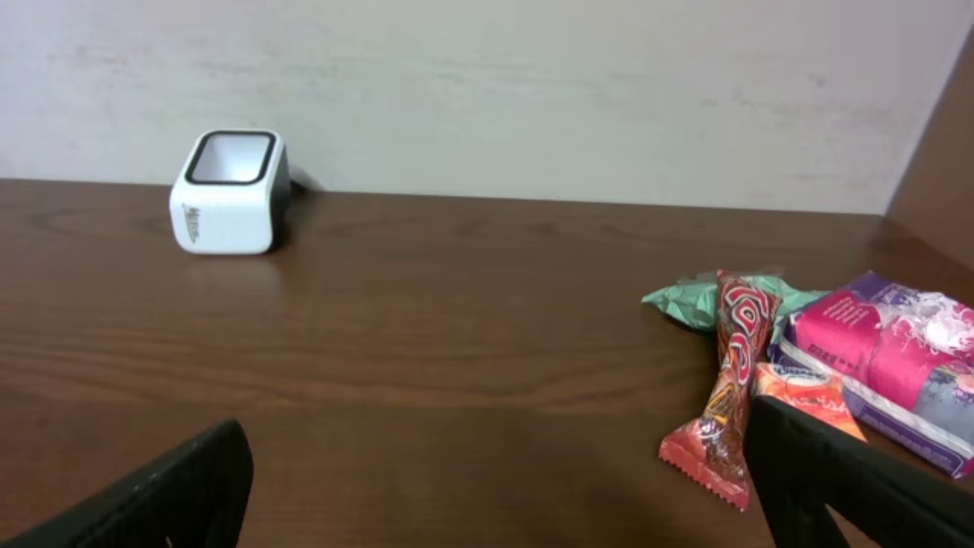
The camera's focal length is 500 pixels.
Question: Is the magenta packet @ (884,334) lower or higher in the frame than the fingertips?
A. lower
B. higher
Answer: B

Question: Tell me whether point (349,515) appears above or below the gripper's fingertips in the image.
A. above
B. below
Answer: B

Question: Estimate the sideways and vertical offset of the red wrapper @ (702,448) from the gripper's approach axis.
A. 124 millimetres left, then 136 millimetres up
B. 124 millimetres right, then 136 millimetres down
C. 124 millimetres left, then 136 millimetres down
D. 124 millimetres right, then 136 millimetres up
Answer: B

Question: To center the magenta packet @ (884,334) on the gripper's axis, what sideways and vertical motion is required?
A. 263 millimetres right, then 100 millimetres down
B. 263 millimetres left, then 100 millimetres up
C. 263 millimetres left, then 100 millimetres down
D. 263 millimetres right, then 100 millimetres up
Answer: A

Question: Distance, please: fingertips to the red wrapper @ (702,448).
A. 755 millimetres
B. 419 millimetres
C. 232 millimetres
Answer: C

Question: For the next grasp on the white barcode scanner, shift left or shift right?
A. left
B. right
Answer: A

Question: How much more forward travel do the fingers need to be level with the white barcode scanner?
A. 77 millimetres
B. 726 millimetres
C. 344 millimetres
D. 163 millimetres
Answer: C

